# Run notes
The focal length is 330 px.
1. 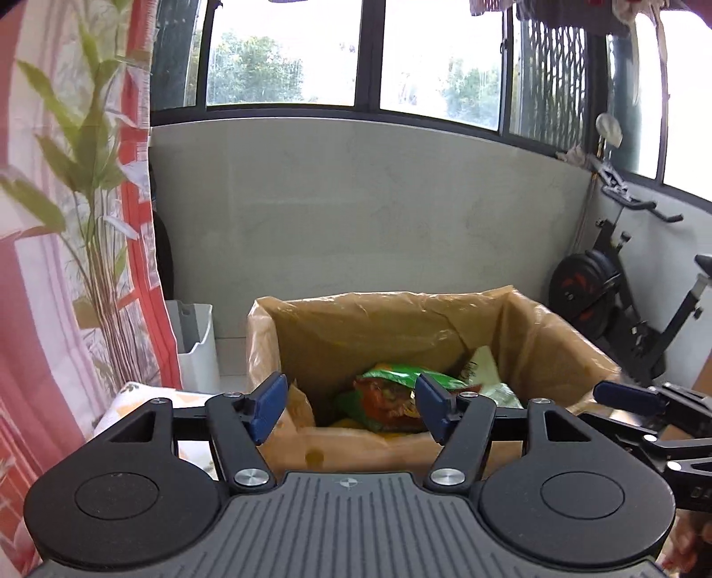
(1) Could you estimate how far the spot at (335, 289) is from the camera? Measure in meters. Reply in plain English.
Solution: The range from the camera to the spot at (335, 289) is 1.50 metres.
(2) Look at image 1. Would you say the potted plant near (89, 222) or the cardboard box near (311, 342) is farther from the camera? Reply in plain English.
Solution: Between the potted plant near (89, 222) and the cardboard box near (311, 342), the more distant from the lens is the potted plant.
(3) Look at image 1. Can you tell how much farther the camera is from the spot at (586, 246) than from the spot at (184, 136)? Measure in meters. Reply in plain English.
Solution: Relative to the spot at (184, 136), the spot at (586, 246) is further back by 0.47 metres.
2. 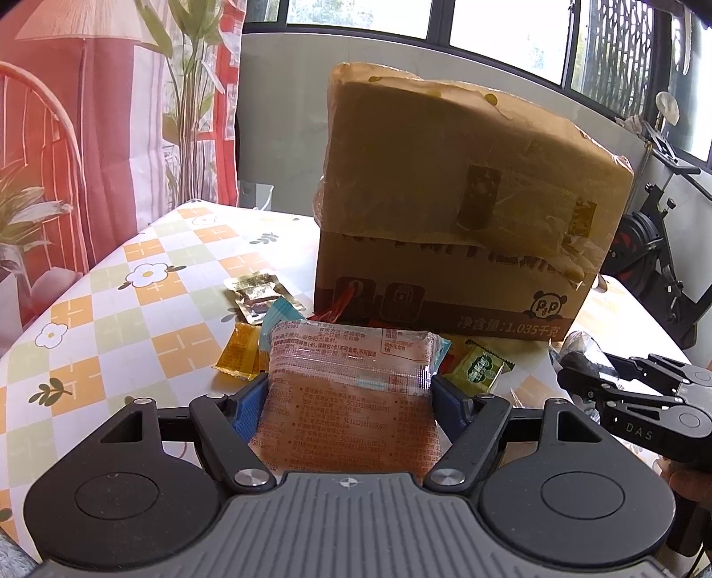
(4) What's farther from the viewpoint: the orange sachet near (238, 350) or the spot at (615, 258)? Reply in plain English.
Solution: Given the orange sachet near (238, 350) and the spot at (615, 258), the farther one from the lens is the spot at (615, 258).
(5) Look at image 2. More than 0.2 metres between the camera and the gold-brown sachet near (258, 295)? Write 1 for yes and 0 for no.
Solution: 1
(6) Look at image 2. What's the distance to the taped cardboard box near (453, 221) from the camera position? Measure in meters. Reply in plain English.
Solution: The camera is separated from the taped cardboard box near (453, 221) by 0.25 metres.
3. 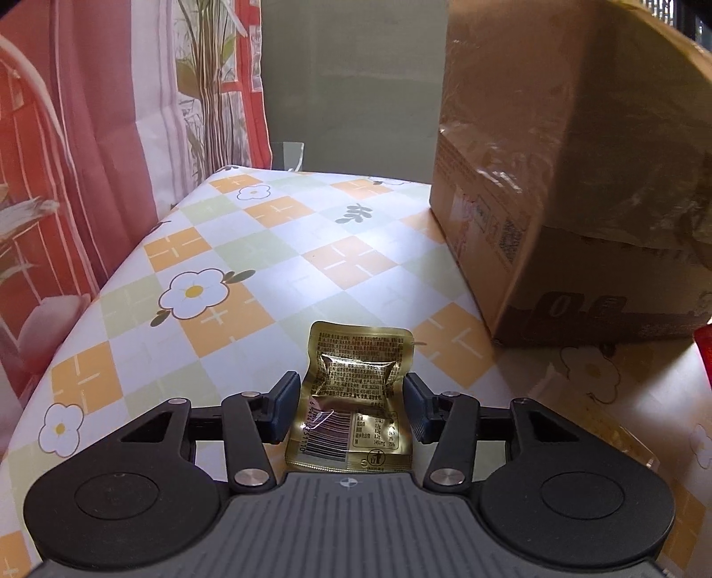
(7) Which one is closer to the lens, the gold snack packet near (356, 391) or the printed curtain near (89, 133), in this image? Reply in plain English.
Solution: Of the two, the gold snack packet near (356, 391) and the printed curtain near (89, 133), the one nearest the camera is the gold snack packet.
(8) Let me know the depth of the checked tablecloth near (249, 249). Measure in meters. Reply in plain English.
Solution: Judging by eye, the checked tablecloth near (249, 249) is 0.27 metres from the camera.
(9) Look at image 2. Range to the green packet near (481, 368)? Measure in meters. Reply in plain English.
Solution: The depth at the green packet near (481, 368) is 0.27 metres.
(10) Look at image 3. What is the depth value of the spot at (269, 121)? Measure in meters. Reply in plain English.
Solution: Seen from the camera, the spot at (269, 121) lies at a depth of 1.19 metres.
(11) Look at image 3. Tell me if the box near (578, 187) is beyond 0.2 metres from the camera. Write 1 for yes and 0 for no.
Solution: 0
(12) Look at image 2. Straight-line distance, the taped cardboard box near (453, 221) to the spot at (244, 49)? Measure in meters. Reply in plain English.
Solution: From the taped cardboard box near (453, 221) to the spot at (244, 49) it is 1.44 metres.
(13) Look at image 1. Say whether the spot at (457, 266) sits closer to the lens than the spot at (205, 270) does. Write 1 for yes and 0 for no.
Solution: 0
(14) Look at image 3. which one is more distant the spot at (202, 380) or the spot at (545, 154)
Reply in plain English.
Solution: When the spot at (202, 380) and the spot at (545, 154) are compared by camera distance, the farther is the spot at (202, 380).
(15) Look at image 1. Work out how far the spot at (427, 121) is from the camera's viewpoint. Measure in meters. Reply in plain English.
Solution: Along the camera's viewing axis, the spot at (427, 121) is 1.35 metres out.
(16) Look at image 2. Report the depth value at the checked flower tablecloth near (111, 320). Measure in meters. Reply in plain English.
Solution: From where the picture was taken, the checked flower tablecloth near (111, 320) is about 0.27 metres away.
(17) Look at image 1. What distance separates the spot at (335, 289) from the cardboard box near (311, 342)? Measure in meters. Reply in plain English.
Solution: The cardboard box near (311, 342) lies at a distance from the spot at (335, 289) of about 1.17 metres.
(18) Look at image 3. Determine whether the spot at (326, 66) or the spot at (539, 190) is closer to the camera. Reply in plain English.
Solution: When the spot at (326, 66) and the spot at (539, 190) are compared by distance to the camera, the closer is the spot at (539, 190).
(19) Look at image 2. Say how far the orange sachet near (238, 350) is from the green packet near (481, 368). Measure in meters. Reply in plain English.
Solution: The straight-line distance between the orange sachet near (238, 350) and the green packet near (481, 368) is 0.20 metres.
